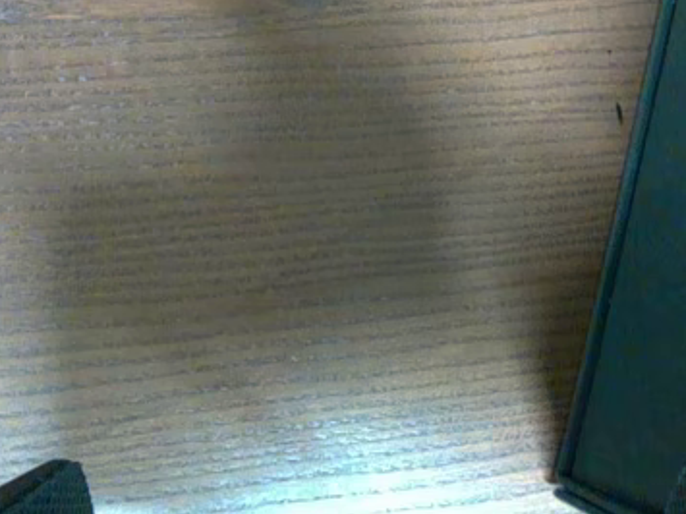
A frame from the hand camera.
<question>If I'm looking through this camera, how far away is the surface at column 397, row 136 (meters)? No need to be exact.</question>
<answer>The depth is 0.17 meters.</answer>
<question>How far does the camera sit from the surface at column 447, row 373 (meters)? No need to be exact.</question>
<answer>Somewhere near 0.17 meters.</answer>
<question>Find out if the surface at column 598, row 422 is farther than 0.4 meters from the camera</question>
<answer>no</answer>
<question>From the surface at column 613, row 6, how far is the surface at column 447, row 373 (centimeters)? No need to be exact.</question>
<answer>Around 12 centimeters.</answer>
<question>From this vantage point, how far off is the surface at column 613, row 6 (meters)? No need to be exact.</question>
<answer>The surface at column 613, row 6 sits about 0.18 meters away.</answer>
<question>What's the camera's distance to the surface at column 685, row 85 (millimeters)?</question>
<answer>It's 161 millimeters away.</answer>
